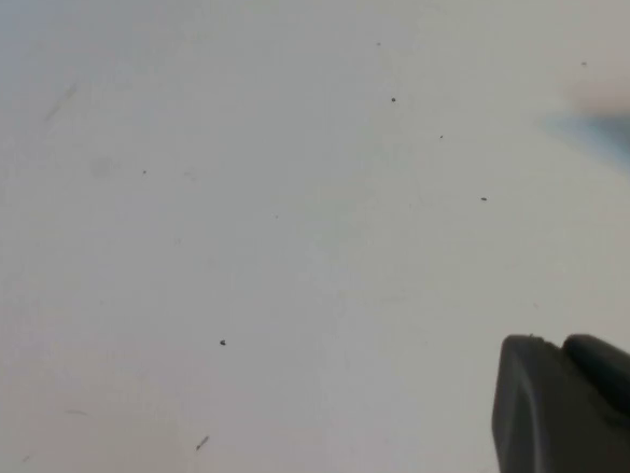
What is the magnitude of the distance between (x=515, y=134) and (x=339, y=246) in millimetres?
137

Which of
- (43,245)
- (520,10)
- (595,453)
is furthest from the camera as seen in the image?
(520,10)

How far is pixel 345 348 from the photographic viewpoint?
28.2 cm

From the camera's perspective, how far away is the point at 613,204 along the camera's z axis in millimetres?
333

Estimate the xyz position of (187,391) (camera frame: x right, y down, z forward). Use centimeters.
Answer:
(-5.4, 6.6, 27.4)

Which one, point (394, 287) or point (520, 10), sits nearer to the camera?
point (394, 287)

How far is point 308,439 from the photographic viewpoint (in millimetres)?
252

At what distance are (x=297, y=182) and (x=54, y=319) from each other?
148mm

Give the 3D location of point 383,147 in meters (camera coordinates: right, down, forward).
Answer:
(0.041, -0.053, 0.390)

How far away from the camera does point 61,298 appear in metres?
0.322

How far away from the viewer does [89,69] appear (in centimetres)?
48.8

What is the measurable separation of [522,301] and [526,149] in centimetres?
11.9

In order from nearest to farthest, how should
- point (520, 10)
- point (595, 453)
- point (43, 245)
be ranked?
point (595, 453) → point (43, 245) → point (520, 10)

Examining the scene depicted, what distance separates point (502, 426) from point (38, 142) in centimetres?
38.7

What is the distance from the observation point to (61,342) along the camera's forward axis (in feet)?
0.992

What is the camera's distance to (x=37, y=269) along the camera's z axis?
33.9cm

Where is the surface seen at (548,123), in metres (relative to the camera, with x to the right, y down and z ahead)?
(0.138, -0.067, 0.392)

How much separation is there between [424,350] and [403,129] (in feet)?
0.554

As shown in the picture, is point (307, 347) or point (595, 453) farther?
point (307, 347)

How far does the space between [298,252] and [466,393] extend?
112mm

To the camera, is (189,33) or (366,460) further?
(189,33)

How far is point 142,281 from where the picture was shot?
0.325 metres

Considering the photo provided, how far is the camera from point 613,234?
1.037ft
